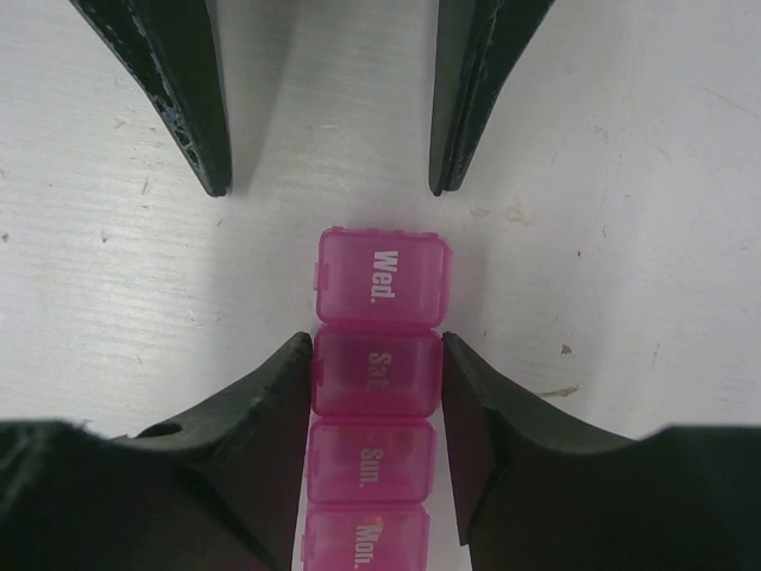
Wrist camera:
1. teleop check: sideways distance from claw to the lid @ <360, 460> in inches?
left: 0.2 inches
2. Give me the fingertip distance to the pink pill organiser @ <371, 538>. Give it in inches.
2.4 inches
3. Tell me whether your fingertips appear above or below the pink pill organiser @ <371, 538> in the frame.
above
